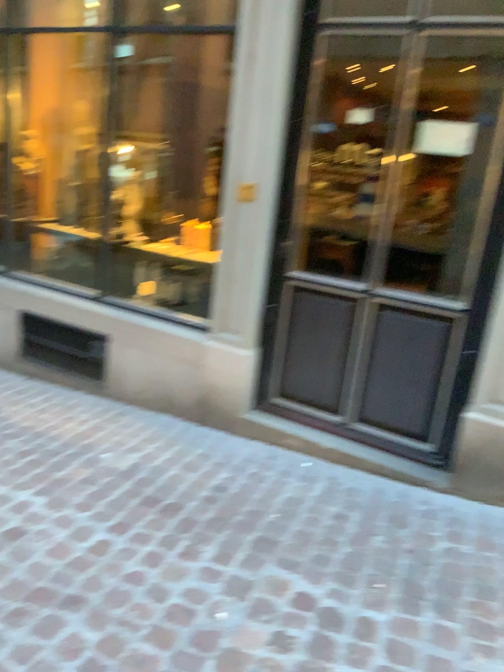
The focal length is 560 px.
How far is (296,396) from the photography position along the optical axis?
9.41 feet

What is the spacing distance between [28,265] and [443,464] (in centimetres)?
292

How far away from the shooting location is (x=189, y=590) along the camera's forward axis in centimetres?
177

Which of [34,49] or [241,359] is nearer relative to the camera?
[241,359]

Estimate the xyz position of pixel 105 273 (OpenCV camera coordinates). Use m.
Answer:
(-0.91, -0.35, 3.50)

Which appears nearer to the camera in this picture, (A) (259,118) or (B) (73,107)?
(A) (259,118)

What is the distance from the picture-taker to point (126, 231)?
3.67 meters

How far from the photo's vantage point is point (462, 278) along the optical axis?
2379 millimetres

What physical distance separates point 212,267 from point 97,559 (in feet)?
5.13

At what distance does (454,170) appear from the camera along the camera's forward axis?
2.35m

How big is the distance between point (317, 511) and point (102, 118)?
139 inches

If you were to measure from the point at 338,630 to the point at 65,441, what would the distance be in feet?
5.47

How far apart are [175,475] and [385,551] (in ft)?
3.15

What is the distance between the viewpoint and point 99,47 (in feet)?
14.0

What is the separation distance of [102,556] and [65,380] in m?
1.71

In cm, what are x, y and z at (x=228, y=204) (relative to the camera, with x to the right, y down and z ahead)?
(-11, -61, 274)

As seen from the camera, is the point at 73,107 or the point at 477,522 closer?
the point at 477,522

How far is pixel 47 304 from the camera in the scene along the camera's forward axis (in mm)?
3473

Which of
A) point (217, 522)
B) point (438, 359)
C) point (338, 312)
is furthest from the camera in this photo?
point (338, 312)

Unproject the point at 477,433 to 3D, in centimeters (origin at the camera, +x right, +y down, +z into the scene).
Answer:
(95, 44, 235)

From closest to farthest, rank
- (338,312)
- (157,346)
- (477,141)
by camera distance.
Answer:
(477,141) → (338,312) → (157,346)

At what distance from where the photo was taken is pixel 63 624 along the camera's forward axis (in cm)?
162

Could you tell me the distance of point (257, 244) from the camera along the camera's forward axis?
2.70m
